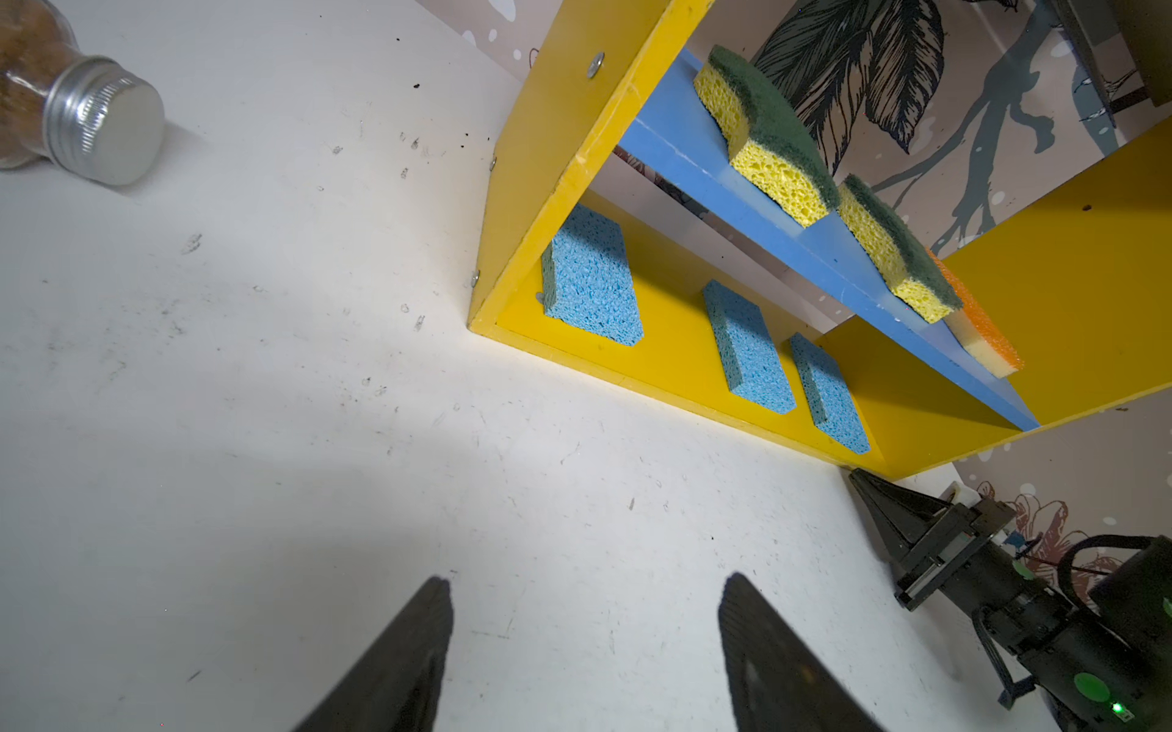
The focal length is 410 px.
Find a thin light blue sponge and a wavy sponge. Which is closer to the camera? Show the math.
Thin light blue sponge: at (828, 394), depth: about 44.2 cm
Wavy sponge: at (775, 156), depth: about 20.0 cm
Comparison: 20.0 < 44.2
Closer: wavy sponge
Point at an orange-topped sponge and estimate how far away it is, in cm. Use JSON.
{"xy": [986, 344], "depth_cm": 34.4}
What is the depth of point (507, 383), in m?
0.242
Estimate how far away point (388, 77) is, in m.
0.327
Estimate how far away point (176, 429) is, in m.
0.148
